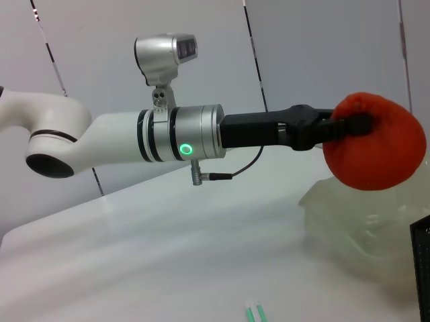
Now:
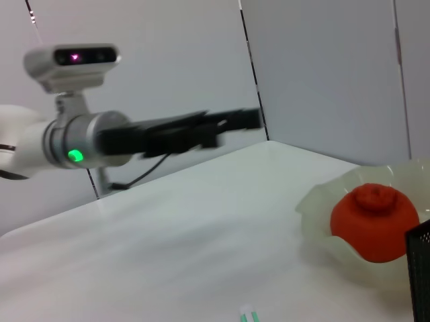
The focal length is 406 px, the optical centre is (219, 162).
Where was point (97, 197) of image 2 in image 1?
[102, 194]
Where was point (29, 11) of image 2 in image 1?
[33, 9]
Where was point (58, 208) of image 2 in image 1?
[63, 204]
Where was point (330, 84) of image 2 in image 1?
[333, 79]
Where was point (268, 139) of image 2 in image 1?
hidden
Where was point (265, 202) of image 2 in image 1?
[268, 197]
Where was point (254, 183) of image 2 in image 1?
[258, 179]
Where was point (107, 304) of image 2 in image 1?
[111, 298]
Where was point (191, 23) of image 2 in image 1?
[194, 20]
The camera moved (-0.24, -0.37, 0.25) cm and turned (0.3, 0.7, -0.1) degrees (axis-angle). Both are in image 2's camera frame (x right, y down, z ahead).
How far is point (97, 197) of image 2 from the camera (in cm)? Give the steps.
Match in image 1: (102, 194)
Lens distortion: small
Without the rotation = (102, 194) rotated by (-0.3, -0.7, 0.1) degrees = (96, 196)
Parallax in x = 96 - 97 = -1 px, too small to triangulate
Depth by eye ≈ 85.9 cm
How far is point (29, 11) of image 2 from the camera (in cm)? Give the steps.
Match in image 1: (33, 9)
Lens distortion: small
Without the rotation = (33, 9) rotated by (-0.3, -0.7, 0.1) degrees = (28, 10)
Parallax in x = 28 - 29 = -1 px, too small to triangulate
Depth by eye ≈ 73.8 cm
